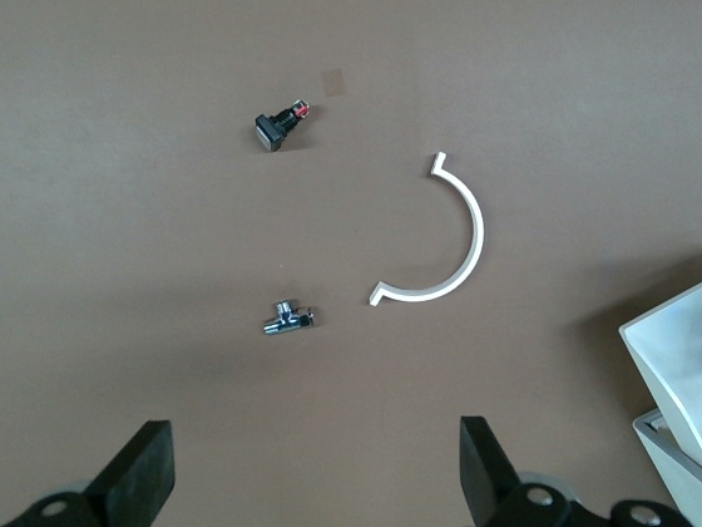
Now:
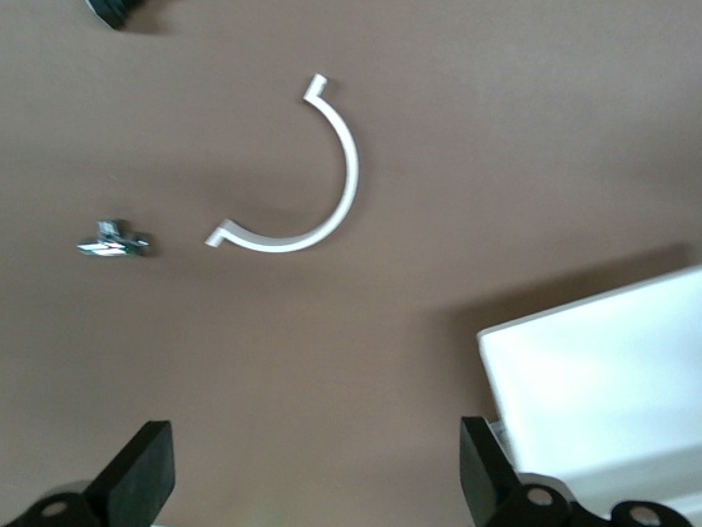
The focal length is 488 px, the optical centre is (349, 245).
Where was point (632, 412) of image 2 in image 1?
out of view
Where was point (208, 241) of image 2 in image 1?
[370, 301]
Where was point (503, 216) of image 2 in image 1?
[605, 232]
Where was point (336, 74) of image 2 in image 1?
[450, 149]
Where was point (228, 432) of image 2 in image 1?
[404, 472]
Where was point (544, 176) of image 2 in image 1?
[632, 193]
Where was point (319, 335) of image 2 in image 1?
[471, 366]
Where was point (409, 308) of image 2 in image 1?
[543, 326]
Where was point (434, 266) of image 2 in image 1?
[557, 286]
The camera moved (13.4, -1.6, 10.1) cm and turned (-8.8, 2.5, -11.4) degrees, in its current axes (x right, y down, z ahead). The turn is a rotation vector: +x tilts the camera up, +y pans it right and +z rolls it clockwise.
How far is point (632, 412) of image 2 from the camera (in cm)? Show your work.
Match in image 1: out of view, so can't triangulate
Estimated depth ≈ 45.0 cm
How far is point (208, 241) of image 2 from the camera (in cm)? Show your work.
Match in image 1: (370, 301)
Lens distortion: small
Without the rotation = (370, 301) rotated by (8.8, -2.5, 11.4) degrees = (345, 227)
Shift in x = 345 - 208 = 137 px
Pixels from centre = 345 - 349 = -4 px
Depth = (focal length · move right - pixels from centre · move ahead) / shift = (488 · 13.4 - (-4) · 10.1) / 137 = (6539.2 - (-40.4)) / 137 = 6579.6 / 137 = 48.0 cm
